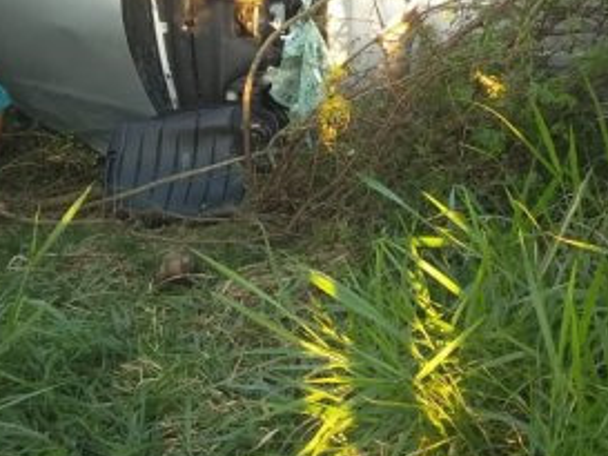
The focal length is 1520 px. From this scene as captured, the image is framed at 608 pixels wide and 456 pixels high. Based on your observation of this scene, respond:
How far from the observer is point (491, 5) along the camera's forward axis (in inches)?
191

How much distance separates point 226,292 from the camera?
4.79 metres

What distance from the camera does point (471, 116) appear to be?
4738mm

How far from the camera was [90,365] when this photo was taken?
4406 millimetres

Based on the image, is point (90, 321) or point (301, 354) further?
point (90, 321)

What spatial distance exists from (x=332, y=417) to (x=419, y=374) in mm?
239

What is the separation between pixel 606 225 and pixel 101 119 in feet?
10.6

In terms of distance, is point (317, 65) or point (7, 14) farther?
point (7, 14)

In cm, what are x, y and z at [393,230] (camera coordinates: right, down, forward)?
(28, 1, 487)

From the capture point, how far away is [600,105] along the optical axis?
4.40 meters

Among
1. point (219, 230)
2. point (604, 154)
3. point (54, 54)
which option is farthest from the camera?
point (54, 54)

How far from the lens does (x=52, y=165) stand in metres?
6.94

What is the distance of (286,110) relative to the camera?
19.4 ft

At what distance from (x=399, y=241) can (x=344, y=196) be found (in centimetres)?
91

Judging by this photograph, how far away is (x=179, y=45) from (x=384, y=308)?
2.62 meters

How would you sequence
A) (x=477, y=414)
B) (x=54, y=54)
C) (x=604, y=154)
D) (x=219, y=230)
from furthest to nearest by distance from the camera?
(x=54, y=54)
(x=219, y=230)
(x=604, y=154)
(x=477, y=414)

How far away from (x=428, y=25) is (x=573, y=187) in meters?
1.07

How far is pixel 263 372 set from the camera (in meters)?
4.06

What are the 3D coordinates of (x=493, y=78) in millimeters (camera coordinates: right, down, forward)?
(584, -460, 4666)

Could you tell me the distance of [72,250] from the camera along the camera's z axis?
17.9 ft

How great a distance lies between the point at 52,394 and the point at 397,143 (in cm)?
147

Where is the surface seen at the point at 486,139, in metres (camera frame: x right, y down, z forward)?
(0.56, -0.27, 4.62)
